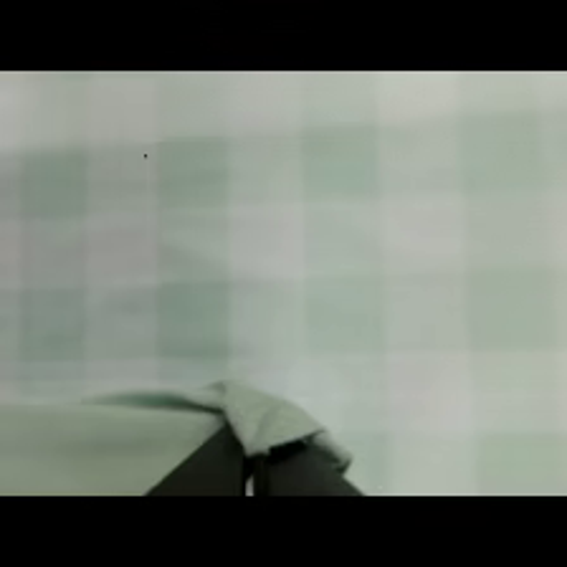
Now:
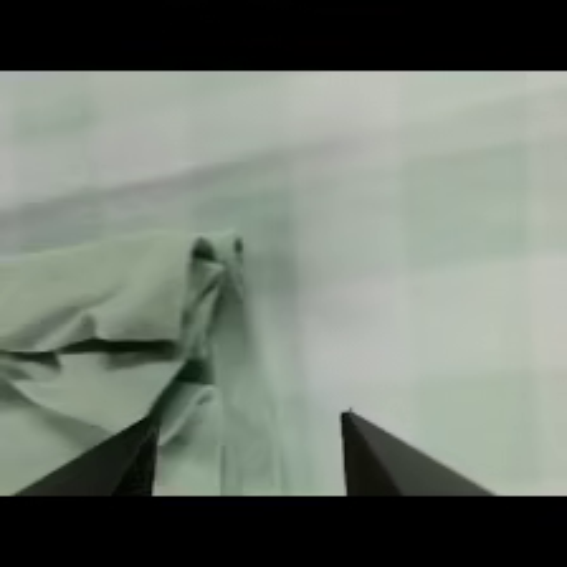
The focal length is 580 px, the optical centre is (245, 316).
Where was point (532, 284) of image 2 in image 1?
out of view
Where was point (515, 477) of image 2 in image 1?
out of view
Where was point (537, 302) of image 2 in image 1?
out of view
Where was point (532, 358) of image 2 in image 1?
out of view
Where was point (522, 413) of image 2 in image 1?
out of view
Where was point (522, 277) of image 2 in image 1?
out of view
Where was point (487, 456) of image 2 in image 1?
out of view
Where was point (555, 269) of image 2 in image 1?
out of view
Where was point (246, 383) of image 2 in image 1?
out of view
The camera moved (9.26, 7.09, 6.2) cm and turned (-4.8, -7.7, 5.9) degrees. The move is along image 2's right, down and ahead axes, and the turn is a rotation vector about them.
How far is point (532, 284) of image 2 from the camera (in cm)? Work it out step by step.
Match in image 1: out of view, so can't triangulate
Estimated depth ≈ 19.3 cm
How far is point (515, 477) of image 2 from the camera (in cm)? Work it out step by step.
Match in image 1: out of view, so can't triangulate
Estimated depth ≈ 19.9 cm
